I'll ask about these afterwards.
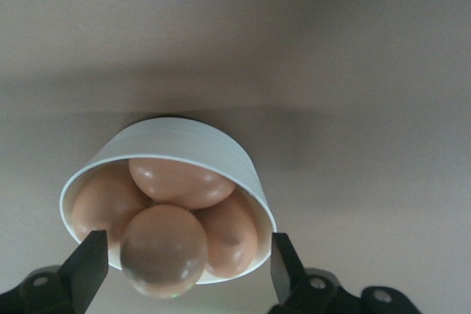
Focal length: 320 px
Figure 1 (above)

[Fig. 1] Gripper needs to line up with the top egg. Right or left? left
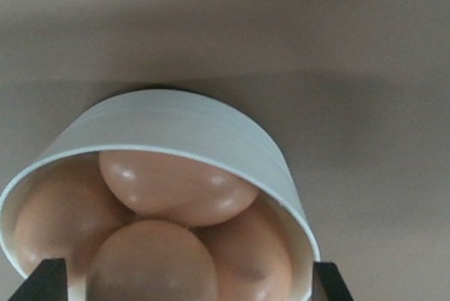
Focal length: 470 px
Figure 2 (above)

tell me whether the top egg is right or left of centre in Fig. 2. left
